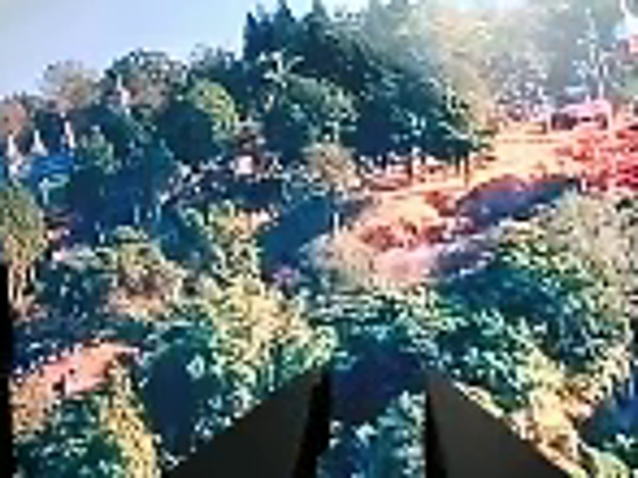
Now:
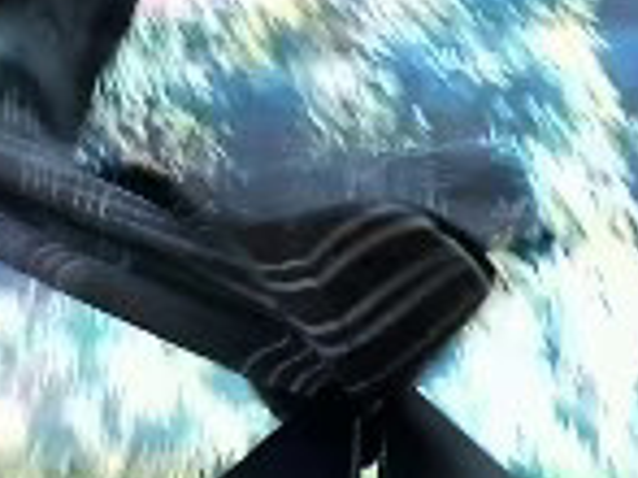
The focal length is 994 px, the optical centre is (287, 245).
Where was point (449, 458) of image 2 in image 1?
on the gripper
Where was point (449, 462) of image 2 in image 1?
on the gripper
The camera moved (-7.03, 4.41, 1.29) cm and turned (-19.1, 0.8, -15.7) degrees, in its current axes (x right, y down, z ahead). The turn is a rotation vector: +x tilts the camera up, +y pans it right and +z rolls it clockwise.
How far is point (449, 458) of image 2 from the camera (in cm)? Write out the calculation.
Match in image 1: it moves with the camera, so can't triangulate
Estimated depth ~ 12.7 cm
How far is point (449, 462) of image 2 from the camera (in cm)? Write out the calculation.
Match in image 1: it moves with the camera, so can't triangulate
Estimated depth ~ 12.6 cm
